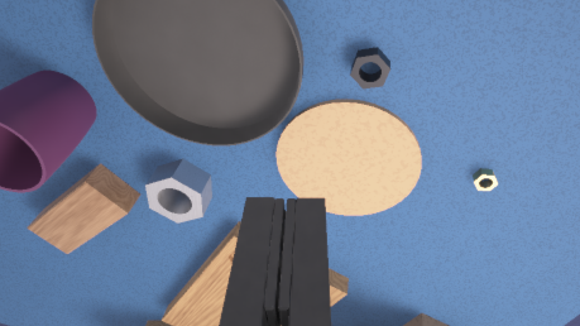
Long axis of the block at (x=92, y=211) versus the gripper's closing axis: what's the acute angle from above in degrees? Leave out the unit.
40

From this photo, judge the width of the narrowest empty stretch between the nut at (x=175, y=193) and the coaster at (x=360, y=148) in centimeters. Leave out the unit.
5.2

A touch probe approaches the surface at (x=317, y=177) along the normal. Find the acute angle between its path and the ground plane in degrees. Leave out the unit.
90

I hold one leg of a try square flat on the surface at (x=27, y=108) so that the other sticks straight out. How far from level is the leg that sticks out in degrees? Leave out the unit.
2

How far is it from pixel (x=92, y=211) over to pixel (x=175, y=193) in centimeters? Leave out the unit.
5.9

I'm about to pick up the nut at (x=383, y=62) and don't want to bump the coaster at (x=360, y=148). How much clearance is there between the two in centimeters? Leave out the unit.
1.3

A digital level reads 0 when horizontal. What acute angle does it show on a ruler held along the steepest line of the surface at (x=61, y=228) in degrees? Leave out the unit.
0

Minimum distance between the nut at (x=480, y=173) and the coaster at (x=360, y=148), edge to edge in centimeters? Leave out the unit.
3.4

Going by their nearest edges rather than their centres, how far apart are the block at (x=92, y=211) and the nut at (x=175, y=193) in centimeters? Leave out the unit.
1.9

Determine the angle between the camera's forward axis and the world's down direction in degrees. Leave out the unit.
41

